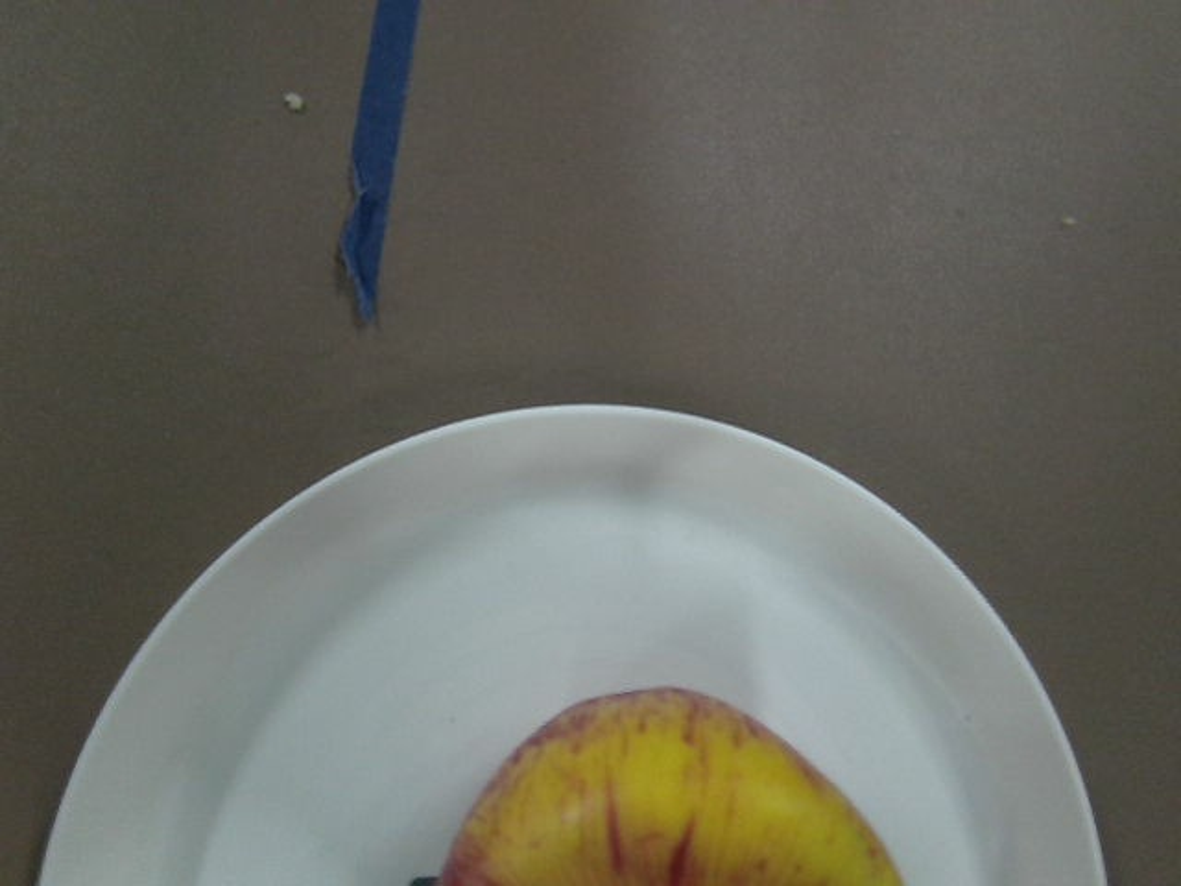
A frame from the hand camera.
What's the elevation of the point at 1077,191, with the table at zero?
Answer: about 0.0 centimeters
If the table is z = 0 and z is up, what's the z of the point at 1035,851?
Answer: about 1.7 centimeters
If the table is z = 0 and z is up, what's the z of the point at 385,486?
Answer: about 1.5 centimeters
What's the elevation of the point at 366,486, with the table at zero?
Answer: about 1.7 centimeters
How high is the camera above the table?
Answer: about 17.6 centimeters
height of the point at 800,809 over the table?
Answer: about 3.6 centimeters
